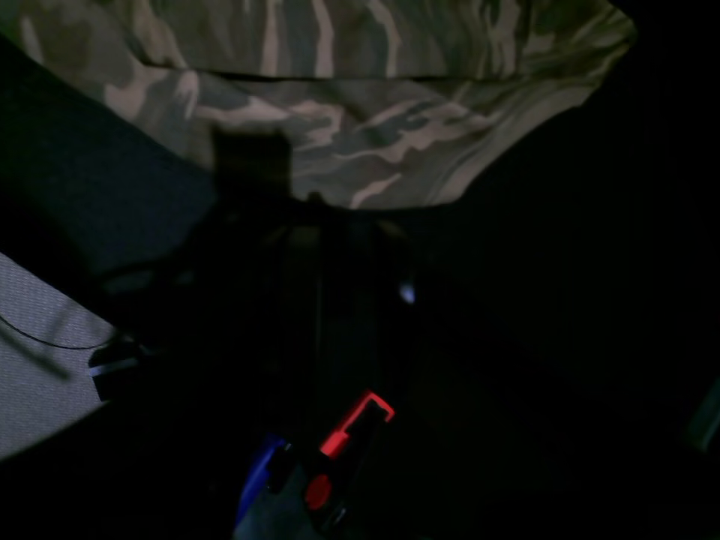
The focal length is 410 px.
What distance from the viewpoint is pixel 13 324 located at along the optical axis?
0.643 feet

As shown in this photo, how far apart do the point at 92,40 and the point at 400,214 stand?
0.621 feet

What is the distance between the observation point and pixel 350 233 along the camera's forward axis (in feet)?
0.87

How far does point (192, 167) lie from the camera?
217 millimetres

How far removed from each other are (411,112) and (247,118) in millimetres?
101

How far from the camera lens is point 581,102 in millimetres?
323

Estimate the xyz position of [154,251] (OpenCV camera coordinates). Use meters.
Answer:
(-0.111, -0.010, 0.217)

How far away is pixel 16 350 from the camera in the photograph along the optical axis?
0.20 meters

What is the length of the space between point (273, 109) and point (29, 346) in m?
0.18

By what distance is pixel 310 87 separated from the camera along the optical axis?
9.06 inches

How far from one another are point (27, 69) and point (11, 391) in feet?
0.52

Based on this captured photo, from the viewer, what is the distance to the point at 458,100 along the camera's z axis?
0.876ft

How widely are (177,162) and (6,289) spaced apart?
103mm

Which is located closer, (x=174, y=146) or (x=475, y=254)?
(x=174, y=146)

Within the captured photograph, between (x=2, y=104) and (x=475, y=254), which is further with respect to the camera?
(x=475, y=254)

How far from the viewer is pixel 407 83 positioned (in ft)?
0.82

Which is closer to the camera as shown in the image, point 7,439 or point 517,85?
point 7,439

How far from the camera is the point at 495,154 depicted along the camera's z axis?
11.59 inches

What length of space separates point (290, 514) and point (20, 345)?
0.20 metres

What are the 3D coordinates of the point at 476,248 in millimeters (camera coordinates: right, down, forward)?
(87, -16, 313)

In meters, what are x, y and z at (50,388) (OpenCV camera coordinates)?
(-0.164, 0.063, 0.209)
